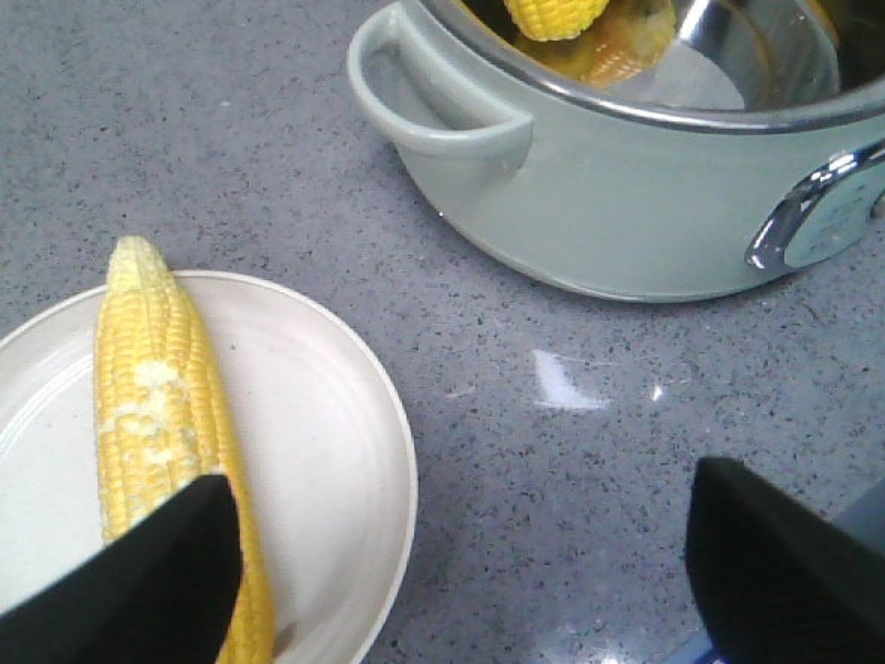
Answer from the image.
Mirror this picture across its vertical midline: is the pot at [722, 171] now left or right of centre?
A: left
B: right
-> A
Is the left half of the image free of the corn?
A: no
B: yes
-> A
Turned upside down by a half turn, would the image show the corn in its right half?
A: no
B: yes
-> B
